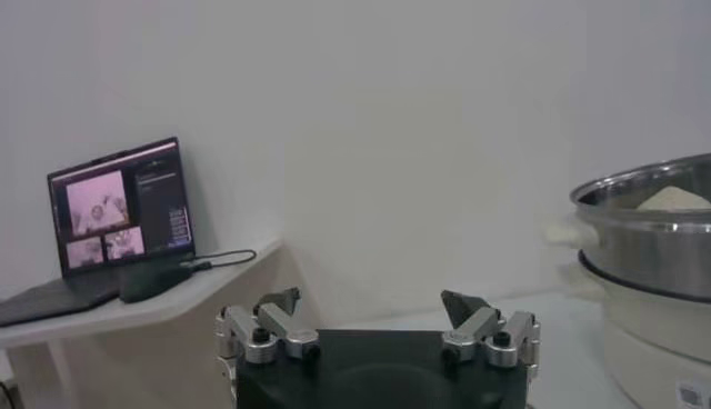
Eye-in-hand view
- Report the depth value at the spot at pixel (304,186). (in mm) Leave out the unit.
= 752
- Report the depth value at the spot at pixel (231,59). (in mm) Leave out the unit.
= 755
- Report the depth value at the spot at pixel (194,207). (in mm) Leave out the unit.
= 812
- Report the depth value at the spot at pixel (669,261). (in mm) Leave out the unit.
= 300
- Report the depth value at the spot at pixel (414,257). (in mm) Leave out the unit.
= 721
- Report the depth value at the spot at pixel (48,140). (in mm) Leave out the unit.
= 874
